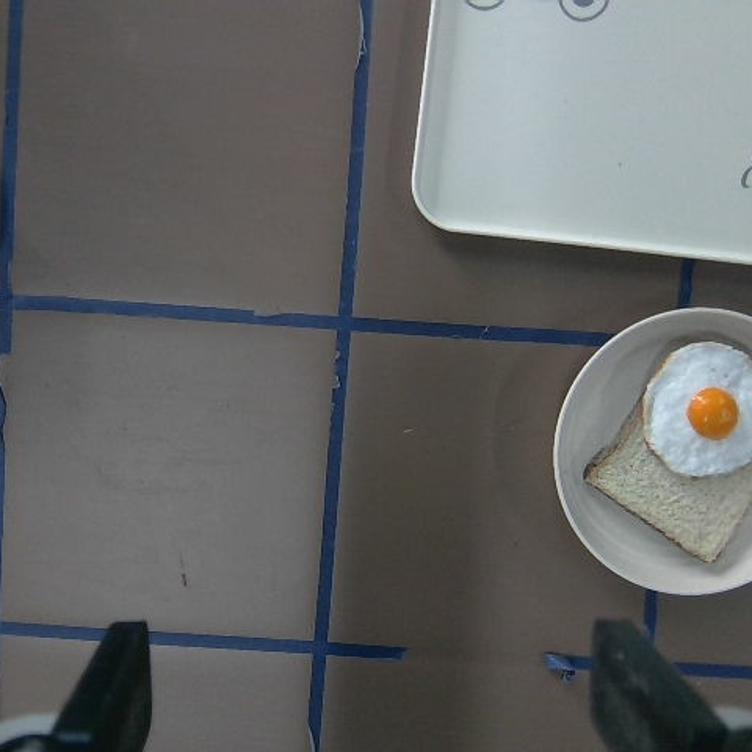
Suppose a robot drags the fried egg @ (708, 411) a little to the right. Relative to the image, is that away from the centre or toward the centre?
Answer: Away from the centre
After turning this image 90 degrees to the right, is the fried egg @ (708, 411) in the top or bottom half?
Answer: Bottom
